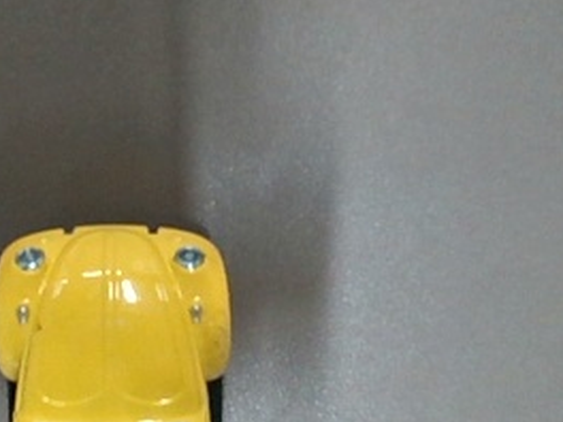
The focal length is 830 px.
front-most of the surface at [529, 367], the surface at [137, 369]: surface at [137, 369]
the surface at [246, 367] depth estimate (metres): 0.175
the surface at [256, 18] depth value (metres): 0.163
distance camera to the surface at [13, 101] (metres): 0.157
